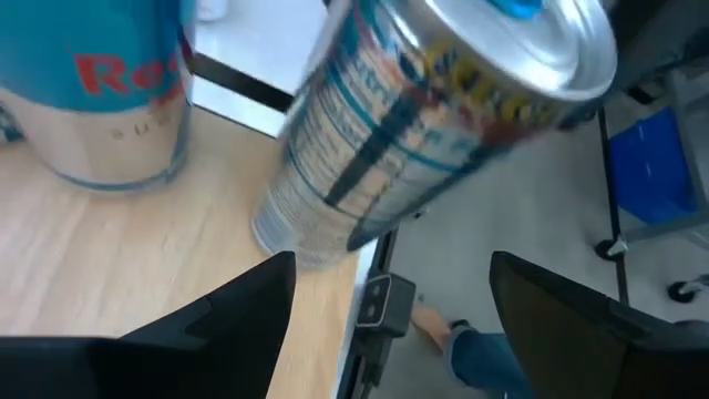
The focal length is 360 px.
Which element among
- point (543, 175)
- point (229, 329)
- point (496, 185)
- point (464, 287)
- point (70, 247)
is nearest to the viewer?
point (229, 329)

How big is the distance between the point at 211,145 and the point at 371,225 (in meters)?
0.10

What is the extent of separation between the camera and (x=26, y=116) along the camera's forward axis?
0.311 ft

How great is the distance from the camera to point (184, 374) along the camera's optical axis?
53 mm

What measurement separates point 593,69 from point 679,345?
50mm

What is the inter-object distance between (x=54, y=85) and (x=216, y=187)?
8.5cm

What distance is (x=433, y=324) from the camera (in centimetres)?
122.2

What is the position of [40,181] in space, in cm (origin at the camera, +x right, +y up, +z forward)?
(-12.1, 0.8, 13.6)

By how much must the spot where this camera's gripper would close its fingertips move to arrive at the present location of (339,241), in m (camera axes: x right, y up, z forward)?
(-0.017, 0.005, 0.024)

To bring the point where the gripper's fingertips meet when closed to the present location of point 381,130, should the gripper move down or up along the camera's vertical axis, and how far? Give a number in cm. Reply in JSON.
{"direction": "up", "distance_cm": 3.6}

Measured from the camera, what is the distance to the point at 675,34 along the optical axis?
92 millimetres

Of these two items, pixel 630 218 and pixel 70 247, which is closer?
pixel 70 247

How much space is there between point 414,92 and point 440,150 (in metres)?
0.01

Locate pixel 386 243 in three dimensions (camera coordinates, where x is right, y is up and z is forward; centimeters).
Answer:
(2.9, -4.1, 37.1)

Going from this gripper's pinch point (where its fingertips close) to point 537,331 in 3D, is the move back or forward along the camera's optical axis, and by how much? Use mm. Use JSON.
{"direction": "back", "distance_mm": 29}

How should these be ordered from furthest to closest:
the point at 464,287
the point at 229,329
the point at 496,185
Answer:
the point at 496,185 → the point at 464,287 → the point at 229,329

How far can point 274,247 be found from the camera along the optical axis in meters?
0.15

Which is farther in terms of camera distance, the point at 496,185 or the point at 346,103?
the point at 496,185

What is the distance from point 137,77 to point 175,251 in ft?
0.27

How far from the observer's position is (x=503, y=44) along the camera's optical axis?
6.1cm

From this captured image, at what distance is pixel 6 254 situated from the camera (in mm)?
124

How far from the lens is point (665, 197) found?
1.72 m

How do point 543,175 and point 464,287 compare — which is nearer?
point 464,287

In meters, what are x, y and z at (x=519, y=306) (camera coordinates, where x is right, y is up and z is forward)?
(0.040, -0.025, 0.088)

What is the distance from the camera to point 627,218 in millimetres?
1916

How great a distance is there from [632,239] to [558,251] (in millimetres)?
465

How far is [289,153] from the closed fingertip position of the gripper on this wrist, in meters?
0.05
